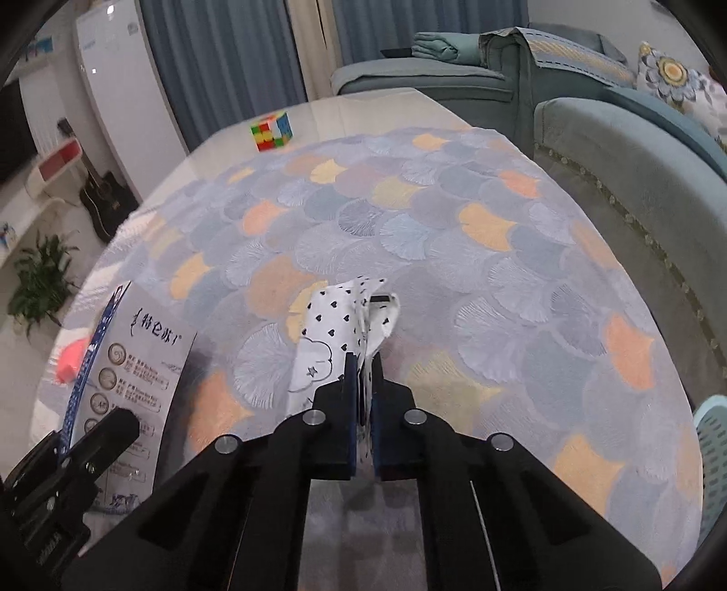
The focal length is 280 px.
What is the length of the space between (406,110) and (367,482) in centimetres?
60.9

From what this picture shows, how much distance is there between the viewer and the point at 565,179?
0.704 meters

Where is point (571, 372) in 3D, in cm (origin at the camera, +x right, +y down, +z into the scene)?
(11.4, 4.2, 11.9)

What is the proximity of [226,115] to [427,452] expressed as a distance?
7.289ft

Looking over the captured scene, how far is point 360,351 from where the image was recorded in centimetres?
12.8

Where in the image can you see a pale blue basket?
[713,458]

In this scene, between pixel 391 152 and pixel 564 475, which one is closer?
pixel 564 475

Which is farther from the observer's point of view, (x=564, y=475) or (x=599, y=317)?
(x=599, y=317)

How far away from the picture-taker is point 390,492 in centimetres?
10.2

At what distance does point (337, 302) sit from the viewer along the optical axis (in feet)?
0.475

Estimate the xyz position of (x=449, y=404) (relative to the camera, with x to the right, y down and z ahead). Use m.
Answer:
(0.041, 0.053, 0.124)

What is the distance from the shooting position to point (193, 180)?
427 mm

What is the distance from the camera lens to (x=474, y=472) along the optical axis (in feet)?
0.205

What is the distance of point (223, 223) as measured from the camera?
265 millimetres

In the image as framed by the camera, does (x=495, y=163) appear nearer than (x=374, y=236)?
No

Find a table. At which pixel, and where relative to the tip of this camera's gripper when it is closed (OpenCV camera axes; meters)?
(409, 112), offset (0.090, -0.402, 0.341)

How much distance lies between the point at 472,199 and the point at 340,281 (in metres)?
0.141

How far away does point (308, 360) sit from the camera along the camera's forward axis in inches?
5.29

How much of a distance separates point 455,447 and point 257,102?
2152mm
